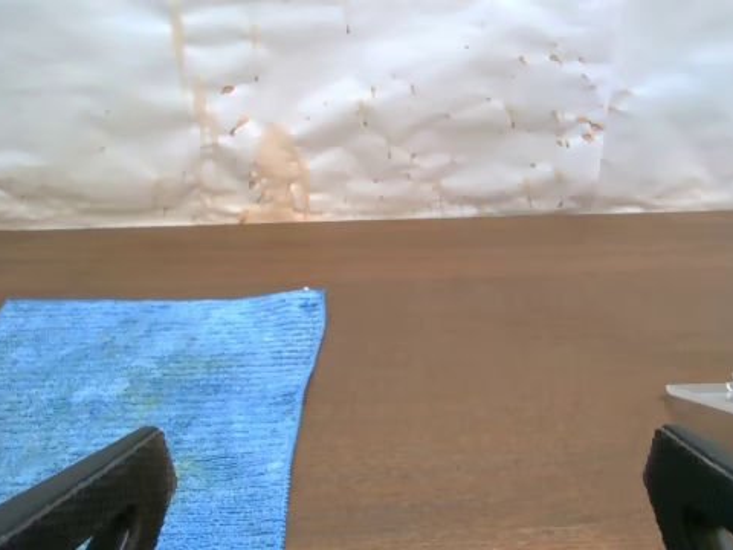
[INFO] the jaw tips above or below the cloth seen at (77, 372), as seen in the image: Below.
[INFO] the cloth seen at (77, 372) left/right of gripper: Left.
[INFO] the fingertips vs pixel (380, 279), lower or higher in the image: Lower.
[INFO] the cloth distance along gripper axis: 21.4 centimetres.
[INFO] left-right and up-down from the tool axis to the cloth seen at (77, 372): 25.7 centimetres to the left, then 15.7 centimetres down.
